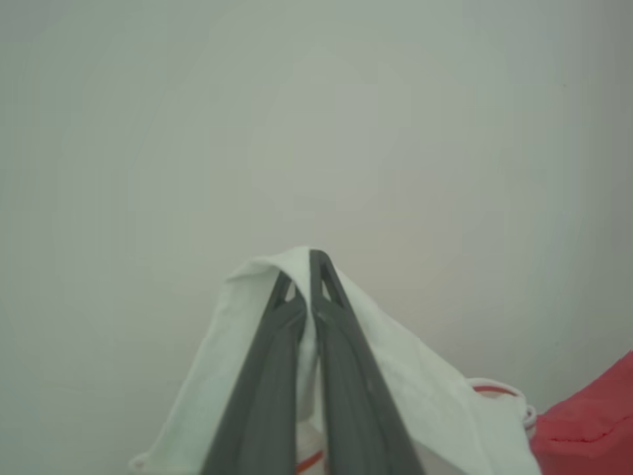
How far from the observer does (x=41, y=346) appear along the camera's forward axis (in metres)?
0.260

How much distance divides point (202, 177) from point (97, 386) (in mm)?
228

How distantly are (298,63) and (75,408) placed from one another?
410mm

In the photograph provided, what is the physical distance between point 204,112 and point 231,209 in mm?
99

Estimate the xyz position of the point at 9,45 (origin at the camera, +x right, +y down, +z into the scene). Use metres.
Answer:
(-0.274, -0.174, 0.259)

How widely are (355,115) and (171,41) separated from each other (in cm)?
21.0

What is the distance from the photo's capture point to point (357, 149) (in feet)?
1.312

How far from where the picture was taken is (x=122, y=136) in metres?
0.291

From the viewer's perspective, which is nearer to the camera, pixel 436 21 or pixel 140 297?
pixel 140 297

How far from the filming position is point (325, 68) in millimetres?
357

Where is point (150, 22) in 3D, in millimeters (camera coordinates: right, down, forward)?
(-161, -209, 300)

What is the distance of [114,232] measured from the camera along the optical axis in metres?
0.280

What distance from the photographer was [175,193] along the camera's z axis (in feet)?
1.005

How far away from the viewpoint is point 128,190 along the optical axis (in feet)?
0.949

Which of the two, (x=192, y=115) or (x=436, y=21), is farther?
(x=436, y=21)

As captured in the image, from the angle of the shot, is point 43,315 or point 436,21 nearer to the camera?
point 43,315

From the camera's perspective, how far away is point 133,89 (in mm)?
295

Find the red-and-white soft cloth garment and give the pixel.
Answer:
(406, 377)
